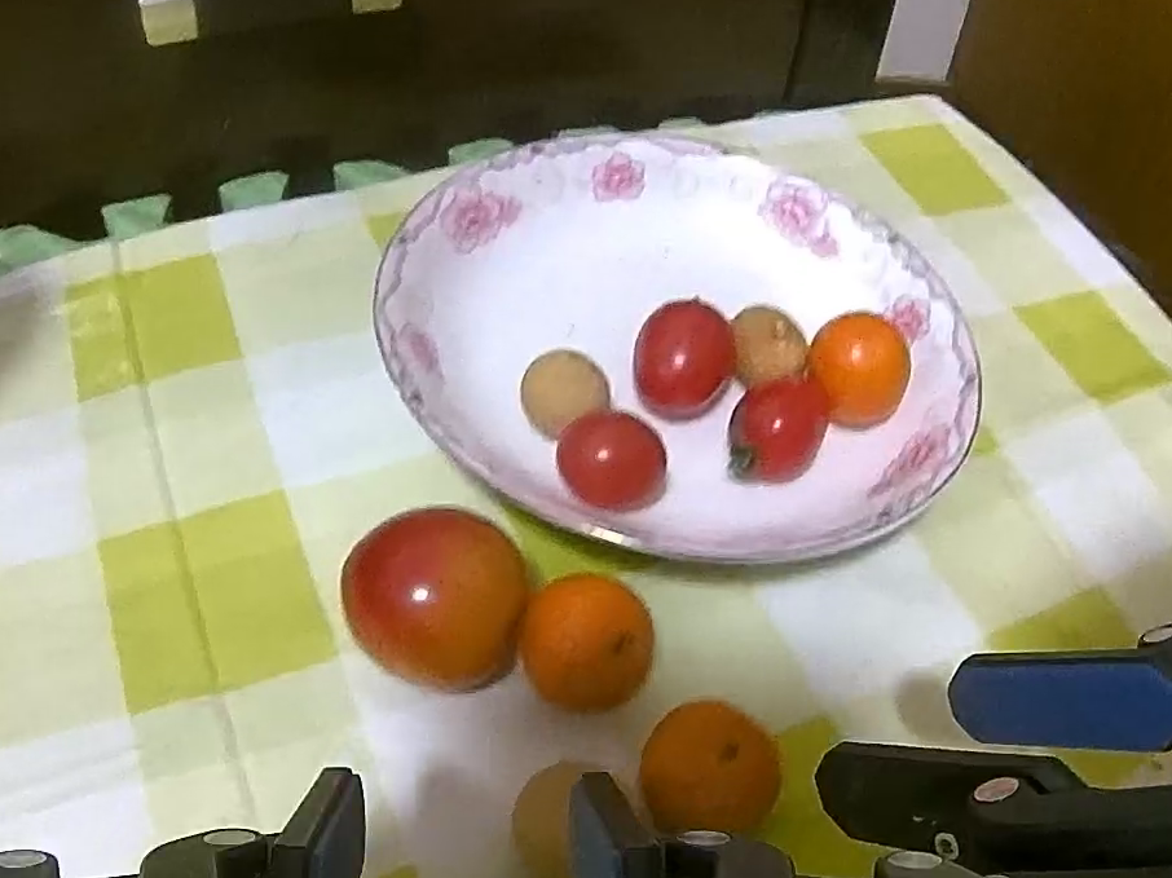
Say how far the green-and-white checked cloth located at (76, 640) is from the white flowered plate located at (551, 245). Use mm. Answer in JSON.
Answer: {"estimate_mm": 201}
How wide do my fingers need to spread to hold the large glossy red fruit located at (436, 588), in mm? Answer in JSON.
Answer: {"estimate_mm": 42}
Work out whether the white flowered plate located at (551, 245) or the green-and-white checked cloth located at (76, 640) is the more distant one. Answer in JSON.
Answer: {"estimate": "white flowered plate"}
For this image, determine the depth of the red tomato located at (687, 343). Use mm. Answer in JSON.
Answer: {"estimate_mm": 266}
